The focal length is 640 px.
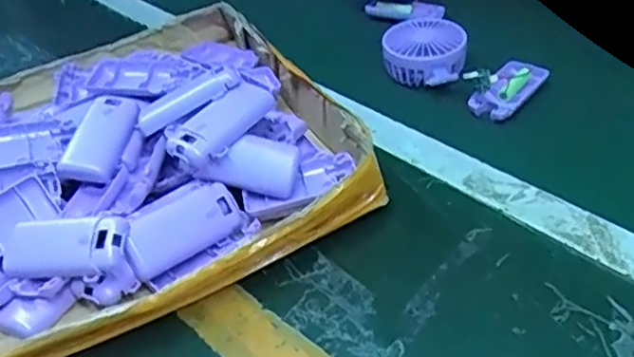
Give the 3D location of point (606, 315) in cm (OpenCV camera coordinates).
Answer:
(19.6, 9.3, 43.3)

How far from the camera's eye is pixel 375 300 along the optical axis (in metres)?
0.47

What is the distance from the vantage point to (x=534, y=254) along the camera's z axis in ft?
1.58

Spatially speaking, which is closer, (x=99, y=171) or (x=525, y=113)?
(x=99, y=171)

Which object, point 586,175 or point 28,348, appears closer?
point 28,348

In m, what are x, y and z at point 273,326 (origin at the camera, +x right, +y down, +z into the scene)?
(-0.031, 0.105, 0.454)

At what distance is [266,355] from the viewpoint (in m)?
0.43

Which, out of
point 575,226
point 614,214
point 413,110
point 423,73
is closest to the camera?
point 575,226

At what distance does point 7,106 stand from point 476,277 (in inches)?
20.20

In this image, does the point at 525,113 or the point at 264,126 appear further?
the point at 525,113

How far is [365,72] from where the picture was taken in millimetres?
1175

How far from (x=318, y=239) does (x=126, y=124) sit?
0.20 m

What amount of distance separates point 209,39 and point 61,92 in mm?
184

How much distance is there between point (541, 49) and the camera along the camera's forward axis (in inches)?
39.31

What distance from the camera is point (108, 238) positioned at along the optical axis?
0.45 m

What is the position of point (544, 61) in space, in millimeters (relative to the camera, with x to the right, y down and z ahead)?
(359, -185, 1004)

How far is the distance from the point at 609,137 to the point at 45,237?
0.83 m

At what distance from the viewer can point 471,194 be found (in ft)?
1.77

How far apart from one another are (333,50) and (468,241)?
735 millimetres

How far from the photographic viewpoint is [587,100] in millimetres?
994

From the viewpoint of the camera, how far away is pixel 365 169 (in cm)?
48.7

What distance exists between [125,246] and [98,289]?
0.04 meters

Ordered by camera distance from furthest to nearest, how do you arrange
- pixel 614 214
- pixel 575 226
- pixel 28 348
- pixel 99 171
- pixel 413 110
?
pixel 413 110 → pixel 614 214 → pixel 99 171 → pixel 575 226 → pixel 28 348
